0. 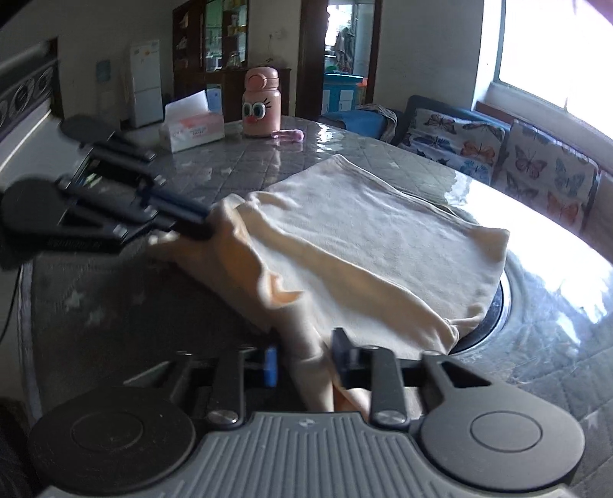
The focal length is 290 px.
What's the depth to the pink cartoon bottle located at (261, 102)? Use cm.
50.3 centimetres
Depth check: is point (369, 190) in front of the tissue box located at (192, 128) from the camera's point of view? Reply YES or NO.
YES
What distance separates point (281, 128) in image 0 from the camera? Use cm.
62.0 centimetres
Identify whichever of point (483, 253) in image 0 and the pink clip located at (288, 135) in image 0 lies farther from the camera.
the pink clip located at (288, 135) in image 0
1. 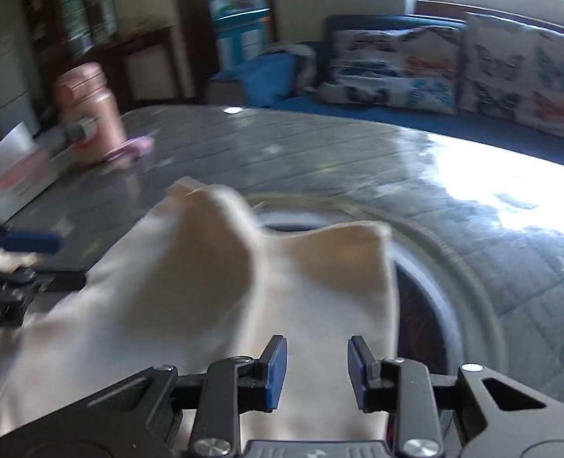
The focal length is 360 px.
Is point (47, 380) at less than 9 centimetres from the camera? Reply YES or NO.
NO
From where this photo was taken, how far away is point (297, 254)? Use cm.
25.4 centimetres
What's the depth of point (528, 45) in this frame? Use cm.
107.6 centimetres
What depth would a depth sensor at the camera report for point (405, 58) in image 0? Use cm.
157.9 centimetres
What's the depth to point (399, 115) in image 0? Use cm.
165.4 centimetres
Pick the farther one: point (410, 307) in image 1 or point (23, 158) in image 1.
point (23, 158) in image 1
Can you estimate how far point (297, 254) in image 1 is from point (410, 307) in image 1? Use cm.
8.8 centimetres
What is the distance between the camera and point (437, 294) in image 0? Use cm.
23.1 centimetres
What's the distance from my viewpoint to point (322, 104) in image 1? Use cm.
146.0 centimetres
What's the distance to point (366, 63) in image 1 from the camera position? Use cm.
148.1 centimetres
